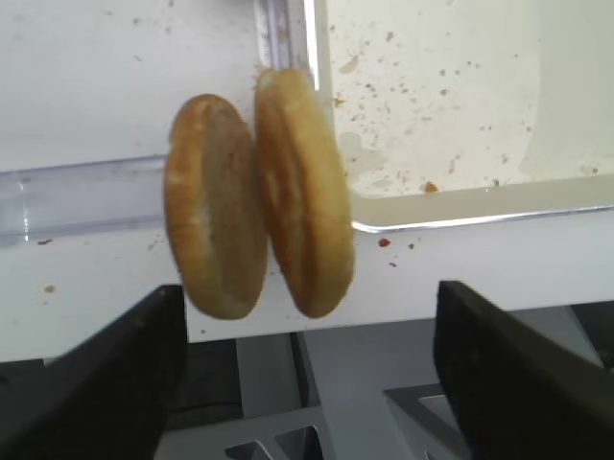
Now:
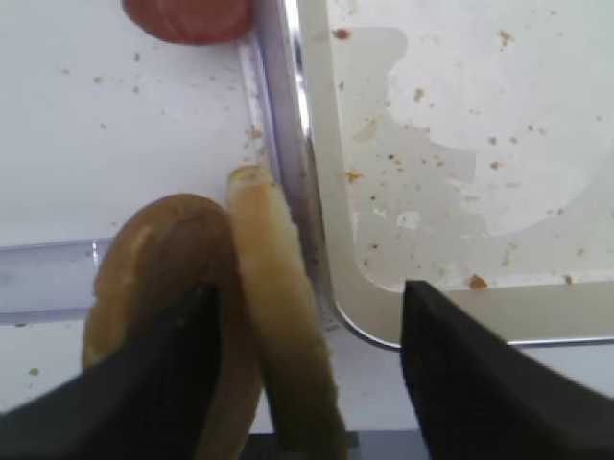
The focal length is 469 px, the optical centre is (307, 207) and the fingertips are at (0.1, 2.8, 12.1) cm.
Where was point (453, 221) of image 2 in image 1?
[413, 138]
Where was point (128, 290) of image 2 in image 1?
[200, 134]
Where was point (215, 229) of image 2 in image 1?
[236, 130]
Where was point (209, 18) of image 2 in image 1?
out of view
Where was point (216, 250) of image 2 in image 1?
[238, 146]
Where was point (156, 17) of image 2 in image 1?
out of view
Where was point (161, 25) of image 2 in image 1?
out of view
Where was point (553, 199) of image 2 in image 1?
[484, 118]
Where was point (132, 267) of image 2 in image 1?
[200, 120]
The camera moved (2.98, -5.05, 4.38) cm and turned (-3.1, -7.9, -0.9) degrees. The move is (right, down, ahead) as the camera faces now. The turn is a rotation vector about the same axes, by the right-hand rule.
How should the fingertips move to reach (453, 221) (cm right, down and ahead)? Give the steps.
Same point in image 1: (413, 138)
Lens distortion: small
Corrected for the turn = (413, 138) rotated by (3.1, 7.9, 0.9) degrees = (486, 111)
Disparity in y = 111 − 221 = -110 px
Pixels from centre = 111 − 207 = -96 px
Depth = (focal length × move down − pixels from centre × move ahead) ÷ disparity = (469 × (-5.05) − (-96) × 4.38) ÷ (-110) = (-2368.45 − (-420.48)) ÷ (-110) = -1947.97 ÷ (-110) = 17.7 cm
Right of the camera = (x − centre x) × depth ÷ focal length = (453 − 307) × 17.7 ÷ 469 = 5.5 cm
Down from the camera = (y − centre y) × depth ÷ focal length = (221 − 207) × 17.7 ÷ 469 = 0.5 cm
From the fingertips = (right, down, depth) − fingertips = (5.5, 0.5, 17.7) − (0.1, 2.8, 12.1) = (5.4, -2.3, 5.6) cm
Between the fingers? no
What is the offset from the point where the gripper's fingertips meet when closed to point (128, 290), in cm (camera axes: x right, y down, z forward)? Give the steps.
Same point in image 1: (200, 134)
Lens distortion: small
Corrected for the turn = (200, 134) rotated by (3.1, 7.9, 0.9) degrees = (267, 108)
Disparity in y = 108 − 290 = -182 px
Pixels from centre = 108 − 207 = -99 px
Depth = (focal length × move down − pixels from centre × move ahead) ÷ disparity = (469 × (-5.05) − (-99) × 4.38) ÷ (-182) = (-2368.45 − (-433.62)) ÷ (-182) = -1934.83 ÷ (-182) = 10.6 cm
Right of the camera = (x − centre x) × depth ÷ focal length = (128 − 307) × 10.6 ÷ 469 = -4.0 cm
Down from the camera = (y − centre y) × depth ÷ focal length = (290 − 207) × 10.6 ÷ 469 = 1.9 cm
From the fingertips = (right, down, depth) − fingertips = (-4.0, 1.9, 10.6) − (0.1, 2.8, 12.1) = (-4.1, -0.9, -1.5) cm
Between the fingers? maybe
